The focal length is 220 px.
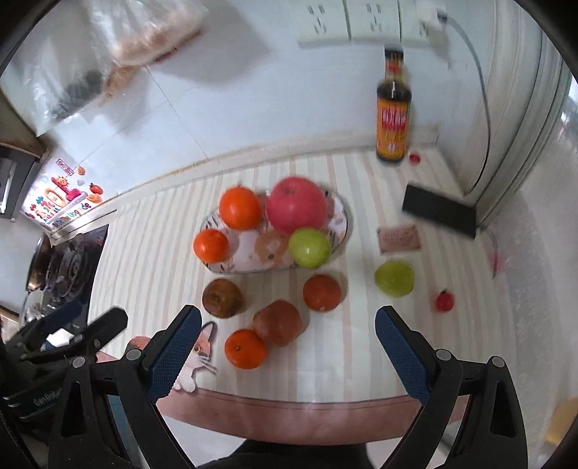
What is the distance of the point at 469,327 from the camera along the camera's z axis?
0.250 metres

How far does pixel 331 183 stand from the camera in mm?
425

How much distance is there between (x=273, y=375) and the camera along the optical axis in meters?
0.298

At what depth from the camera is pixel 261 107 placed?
37.1cm

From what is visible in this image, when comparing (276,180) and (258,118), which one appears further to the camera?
(276,180)

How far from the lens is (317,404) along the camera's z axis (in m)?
0.263

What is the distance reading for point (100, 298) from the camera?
0.451 metres

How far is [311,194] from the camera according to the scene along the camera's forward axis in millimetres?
324

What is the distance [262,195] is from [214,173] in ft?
0.580

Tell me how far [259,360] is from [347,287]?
169 mm

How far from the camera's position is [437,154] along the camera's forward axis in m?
0.401

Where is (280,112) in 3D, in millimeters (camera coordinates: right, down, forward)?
(-16, -258, 383)

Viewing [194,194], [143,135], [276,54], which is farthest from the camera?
[194,194]

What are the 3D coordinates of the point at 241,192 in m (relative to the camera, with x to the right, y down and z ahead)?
(-0.080, -0.087, 0.362)

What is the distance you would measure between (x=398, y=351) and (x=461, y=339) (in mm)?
290

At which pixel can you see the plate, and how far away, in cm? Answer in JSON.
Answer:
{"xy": [340, 217], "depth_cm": 36.2}

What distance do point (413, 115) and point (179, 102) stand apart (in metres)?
0.476

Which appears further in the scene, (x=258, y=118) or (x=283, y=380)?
(x=258, y=118)
